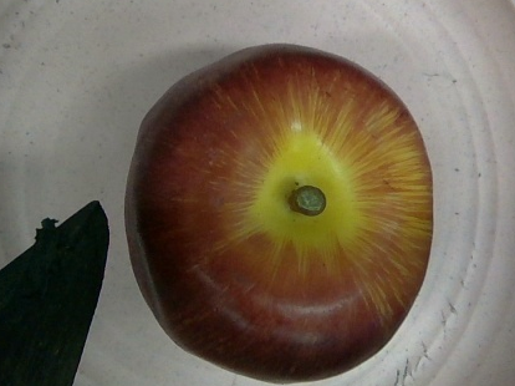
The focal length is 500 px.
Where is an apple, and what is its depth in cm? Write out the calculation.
Location: (279, 193)
Endpoints: (279, 45), (279, 381)
Span in the image = 381 - 45 = 336 px
Actual span ≈ 7.0 cm
Distance = focal length · actual span / span in the image = 500 · 7.0 / 336 = 10.4 cm
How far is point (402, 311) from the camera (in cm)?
10.2
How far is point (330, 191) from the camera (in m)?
0.101
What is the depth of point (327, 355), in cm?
9.7
